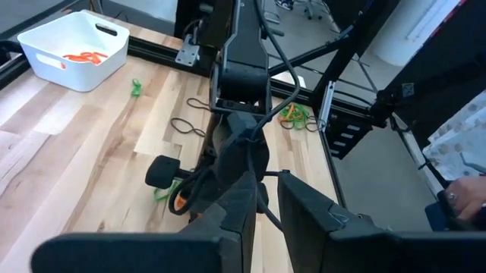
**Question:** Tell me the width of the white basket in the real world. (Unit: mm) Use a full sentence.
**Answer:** The white basket is approximately 223 millimetres in width.

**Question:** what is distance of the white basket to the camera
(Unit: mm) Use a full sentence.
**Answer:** The camera is separated from the white basket by 618 millimetres.

